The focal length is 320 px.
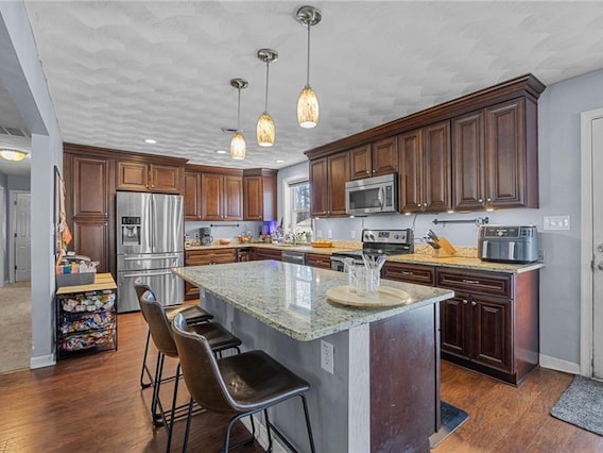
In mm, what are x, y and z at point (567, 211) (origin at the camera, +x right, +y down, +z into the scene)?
(2181, -126, 2636)

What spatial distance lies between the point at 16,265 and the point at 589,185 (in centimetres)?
976

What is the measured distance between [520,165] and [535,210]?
0.47m

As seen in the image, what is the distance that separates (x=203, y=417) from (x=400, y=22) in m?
2.71

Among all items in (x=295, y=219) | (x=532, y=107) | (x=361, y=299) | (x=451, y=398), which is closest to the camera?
(x=361, y=299)

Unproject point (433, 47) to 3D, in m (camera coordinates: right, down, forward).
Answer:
(0.87, -1.18, 2.14)

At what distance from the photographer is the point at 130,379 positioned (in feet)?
8.74

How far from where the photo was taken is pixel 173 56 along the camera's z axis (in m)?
2.23

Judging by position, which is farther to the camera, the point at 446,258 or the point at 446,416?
the point at 446,258

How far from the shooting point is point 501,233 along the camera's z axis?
107 inches

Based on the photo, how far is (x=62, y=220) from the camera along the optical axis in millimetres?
3605

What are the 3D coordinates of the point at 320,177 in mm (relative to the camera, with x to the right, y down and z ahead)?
(275, -728, 4783)

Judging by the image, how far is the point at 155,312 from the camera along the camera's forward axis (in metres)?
1.65

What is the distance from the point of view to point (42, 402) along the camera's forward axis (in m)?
2.32

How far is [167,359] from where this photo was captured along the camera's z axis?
302 cm

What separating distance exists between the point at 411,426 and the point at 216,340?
1.10m

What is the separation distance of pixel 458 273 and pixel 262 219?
4125mm

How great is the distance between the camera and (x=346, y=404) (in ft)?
4.20

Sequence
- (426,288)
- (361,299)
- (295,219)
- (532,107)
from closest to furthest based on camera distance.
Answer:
(361,299) → (426,288) → (532,107) → (295,219)

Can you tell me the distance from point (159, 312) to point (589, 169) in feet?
10.6

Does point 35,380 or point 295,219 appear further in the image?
point 295,219

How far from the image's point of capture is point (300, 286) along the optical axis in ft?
6.10
